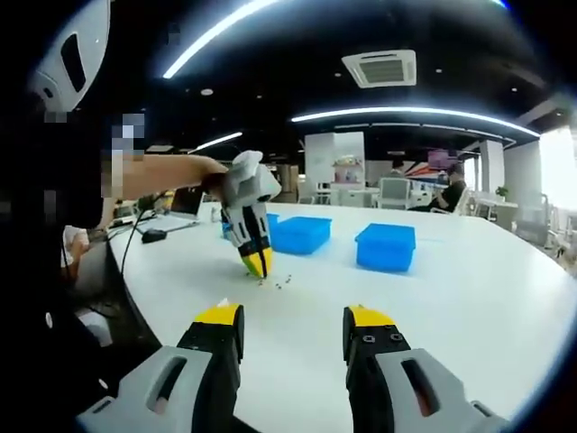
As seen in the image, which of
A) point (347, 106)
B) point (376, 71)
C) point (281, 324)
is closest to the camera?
point (281, 324)

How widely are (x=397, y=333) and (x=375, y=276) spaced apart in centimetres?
26.8

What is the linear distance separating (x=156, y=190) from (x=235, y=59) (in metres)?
2.49

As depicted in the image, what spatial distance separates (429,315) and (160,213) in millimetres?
1431

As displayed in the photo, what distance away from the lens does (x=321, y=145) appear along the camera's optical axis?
4.09 m

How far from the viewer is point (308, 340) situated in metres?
0.18

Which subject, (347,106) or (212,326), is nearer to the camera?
(212,326)

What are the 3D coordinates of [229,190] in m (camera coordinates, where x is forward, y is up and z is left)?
(0.276, 0.043, 0.094)

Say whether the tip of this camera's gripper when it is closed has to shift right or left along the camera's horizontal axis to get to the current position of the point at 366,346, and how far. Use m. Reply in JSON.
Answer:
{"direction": "right", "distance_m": 0.021}

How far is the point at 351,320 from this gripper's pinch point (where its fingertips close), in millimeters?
45

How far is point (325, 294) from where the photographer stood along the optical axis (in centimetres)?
27.0

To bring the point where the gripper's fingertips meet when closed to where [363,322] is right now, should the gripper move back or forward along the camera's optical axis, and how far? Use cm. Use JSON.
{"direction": "back", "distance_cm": 4.4}

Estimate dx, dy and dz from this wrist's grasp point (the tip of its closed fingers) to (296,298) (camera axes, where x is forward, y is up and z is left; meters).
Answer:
(0.136, -0.060, 0.005)

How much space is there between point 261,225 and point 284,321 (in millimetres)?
167

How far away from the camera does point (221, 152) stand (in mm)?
4211

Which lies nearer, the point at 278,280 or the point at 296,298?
the point at 296,298

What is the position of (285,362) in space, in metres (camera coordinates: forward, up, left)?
(0.147, -0.138, 0.006)

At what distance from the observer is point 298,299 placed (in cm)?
26.0

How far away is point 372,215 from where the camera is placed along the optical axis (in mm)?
886

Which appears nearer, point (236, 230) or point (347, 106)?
point (236, 230)

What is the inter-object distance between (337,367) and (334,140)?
438.7cm

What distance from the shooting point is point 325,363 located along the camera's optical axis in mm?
144

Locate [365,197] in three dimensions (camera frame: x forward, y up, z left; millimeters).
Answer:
(3227, 399, -1317)

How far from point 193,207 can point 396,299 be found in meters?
0.82

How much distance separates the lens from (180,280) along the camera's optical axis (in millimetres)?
291

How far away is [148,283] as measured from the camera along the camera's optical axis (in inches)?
10.36

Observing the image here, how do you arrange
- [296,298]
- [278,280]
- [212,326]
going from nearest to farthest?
1. [212,326]
2. [296,298]
3. [278,280]
